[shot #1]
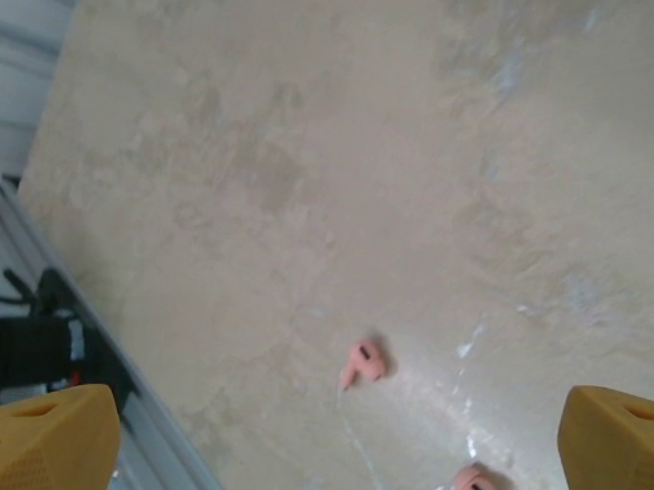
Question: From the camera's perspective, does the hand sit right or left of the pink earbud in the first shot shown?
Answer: Left.

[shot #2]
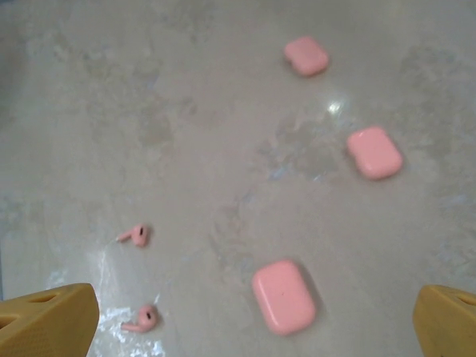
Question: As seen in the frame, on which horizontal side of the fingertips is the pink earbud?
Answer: Left.

